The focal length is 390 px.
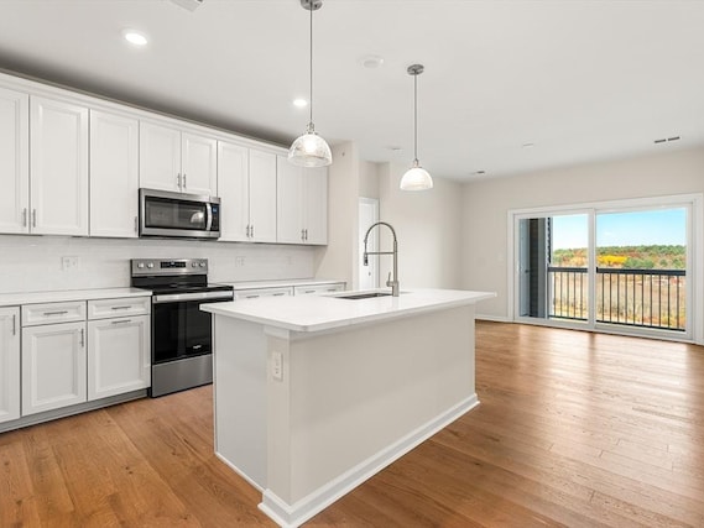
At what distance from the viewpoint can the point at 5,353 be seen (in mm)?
2537

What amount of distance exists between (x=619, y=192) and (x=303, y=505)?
21.1ft

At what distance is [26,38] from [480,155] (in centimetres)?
519

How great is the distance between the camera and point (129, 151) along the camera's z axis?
11.0 ft

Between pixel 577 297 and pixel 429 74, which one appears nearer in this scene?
pixel 429 74

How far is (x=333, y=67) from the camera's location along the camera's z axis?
3059 mm

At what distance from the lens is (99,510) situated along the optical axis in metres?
1.80

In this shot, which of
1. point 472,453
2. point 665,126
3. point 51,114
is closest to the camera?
point 472,453

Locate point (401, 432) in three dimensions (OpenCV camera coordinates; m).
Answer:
(0.31, 1.05, 2.45)

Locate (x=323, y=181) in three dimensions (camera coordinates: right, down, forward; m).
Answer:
(-0.39, -1.11, 5.18)

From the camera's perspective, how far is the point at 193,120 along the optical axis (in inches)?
162

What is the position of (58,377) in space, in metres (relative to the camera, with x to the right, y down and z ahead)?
(-2.16, 0.84, 2.77)

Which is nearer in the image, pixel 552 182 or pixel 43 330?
pixel 43 330

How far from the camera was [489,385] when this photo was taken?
12.2 feet

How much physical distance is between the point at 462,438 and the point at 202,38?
3230 millimetres

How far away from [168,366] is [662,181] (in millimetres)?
6813

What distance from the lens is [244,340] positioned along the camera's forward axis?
81.3 inches

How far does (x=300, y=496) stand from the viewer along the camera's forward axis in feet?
5.94

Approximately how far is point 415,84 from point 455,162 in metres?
3.02

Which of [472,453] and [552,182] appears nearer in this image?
[472,453]

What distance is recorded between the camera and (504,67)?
313 centimetres

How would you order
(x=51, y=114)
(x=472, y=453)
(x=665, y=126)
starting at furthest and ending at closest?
(x=665, y=126)
(x=51, y=114)
(x=472, y=453)

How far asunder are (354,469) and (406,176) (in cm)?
216
